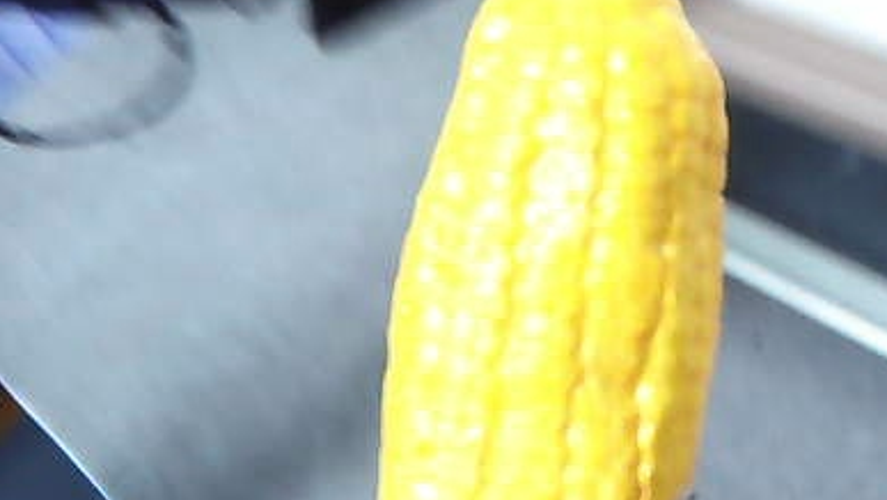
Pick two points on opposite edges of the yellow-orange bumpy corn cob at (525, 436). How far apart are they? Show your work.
Actual size ≈ 3.6 cm
Edge pixels: (381, 419), (695, 458)
Size in the image = √((695 - 381)² + (458 - 419)²) = 316 px
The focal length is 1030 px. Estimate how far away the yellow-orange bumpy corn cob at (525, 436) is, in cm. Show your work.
Distance from the camera = focal length · actual size / size in the image = 1030 · 3.6 / 316 = 11.7 cm
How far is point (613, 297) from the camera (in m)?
0.108
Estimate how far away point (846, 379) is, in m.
0.444
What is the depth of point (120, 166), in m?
0.674
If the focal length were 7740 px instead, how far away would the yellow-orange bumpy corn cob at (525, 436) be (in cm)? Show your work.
Distance from the camera = focal length · actual size / size in the image = 7740 · 3.6 / 316 = 88.2 cm
